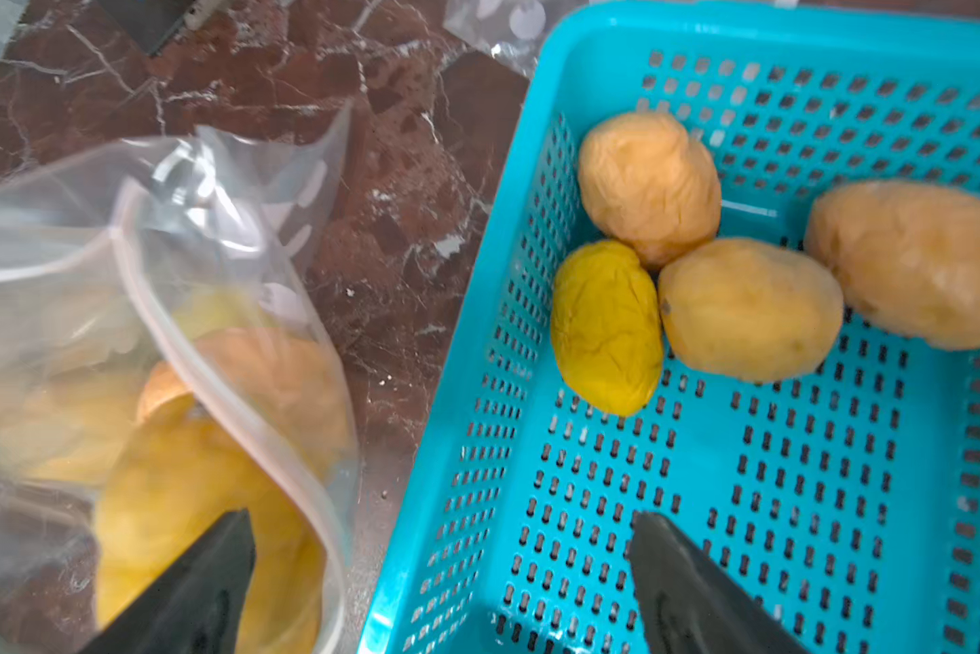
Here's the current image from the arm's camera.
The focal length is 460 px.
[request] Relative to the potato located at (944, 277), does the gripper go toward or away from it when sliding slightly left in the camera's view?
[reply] away from
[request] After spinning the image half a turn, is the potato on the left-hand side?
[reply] yes
